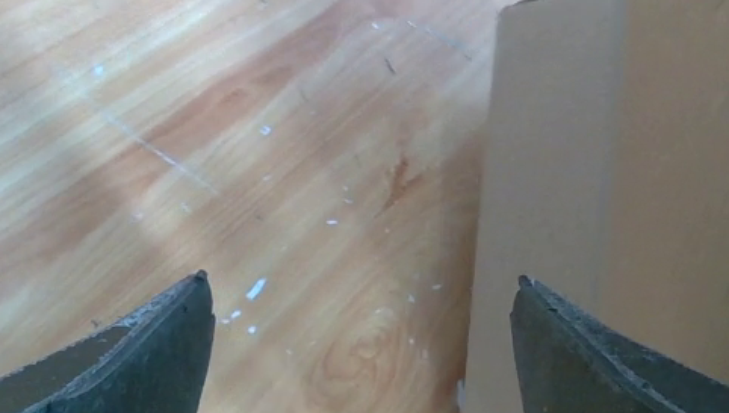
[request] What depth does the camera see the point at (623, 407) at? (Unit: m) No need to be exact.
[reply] approx. 0.09 meters
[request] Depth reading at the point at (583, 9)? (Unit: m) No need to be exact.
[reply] approx. 0.20 meters
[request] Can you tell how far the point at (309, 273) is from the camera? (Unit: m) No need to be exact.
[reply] approx. 0.23 meters
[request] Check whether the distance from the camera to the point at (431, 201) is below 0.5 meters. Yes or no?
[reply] yes
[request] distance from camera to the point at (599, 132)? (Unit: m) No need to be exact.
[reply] approx. 0.19 meters
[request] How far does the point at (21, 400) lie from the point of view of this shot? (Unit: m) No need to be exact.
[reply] approx. 0.08 meters
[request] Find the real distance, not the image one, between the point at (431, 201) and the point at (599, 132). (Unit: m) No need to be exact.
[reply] approx. 0.09 meters
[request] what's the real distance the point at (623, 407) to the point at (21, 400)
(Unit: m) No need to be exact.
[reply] approx. 0.08 meters
